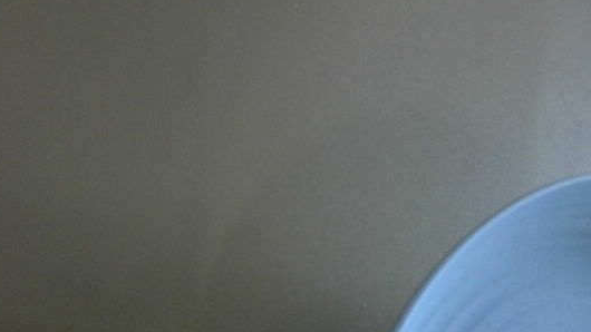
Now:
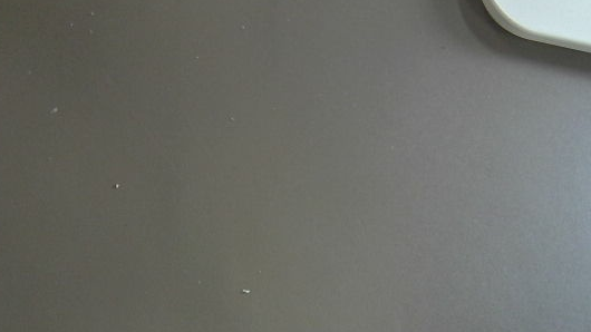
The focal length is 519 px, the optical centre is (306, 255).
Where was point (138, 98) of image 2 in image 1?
out of view
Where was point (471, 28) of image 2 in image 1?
out of view
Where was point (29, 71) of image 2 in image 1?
out of view
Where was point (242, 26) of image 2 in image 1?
out of view
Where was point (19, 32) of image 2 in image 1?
out of view
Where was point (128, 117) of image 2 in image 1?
out of view
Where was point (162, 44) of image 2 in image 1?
out of view
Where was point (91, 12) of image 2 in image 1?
out of view
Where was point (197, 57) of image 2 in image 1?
out of view
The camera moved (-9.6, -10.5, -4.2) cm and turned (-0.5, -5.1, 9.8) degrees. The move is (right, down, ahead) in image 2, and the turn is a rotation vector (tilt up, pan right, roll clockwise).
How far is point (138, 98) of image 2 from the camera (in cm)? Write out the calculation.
Same point in image 1: out of view, so can't triangulate
Depth by eye: about 25.2 cm
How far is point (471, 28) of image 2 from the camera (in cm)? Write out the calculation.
Same point in image 1: out of view, so can't triangulate
Depth by eye: about 30.4 cm
